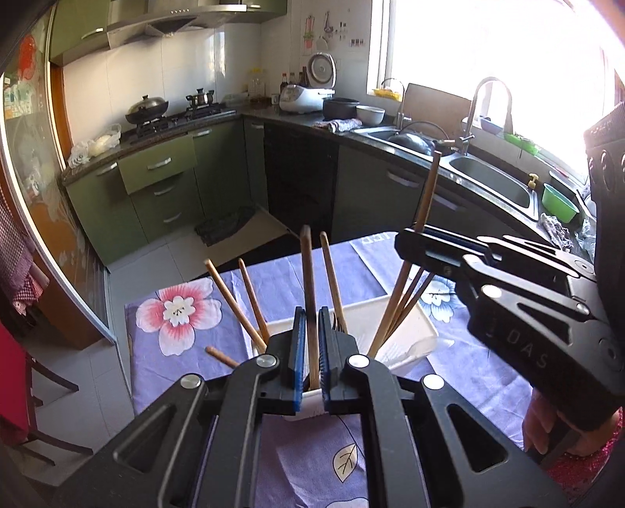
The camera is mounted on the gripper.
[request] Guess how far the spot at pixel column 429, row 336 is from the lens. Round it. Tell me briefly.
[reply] 18cm or so.
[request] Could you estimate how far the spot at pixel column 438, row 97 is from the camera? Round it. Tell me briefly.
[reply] 92cm from the camera.
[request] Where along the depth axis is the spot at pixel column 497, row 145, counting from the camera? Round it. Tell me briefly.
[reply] Estimated at 81cm.
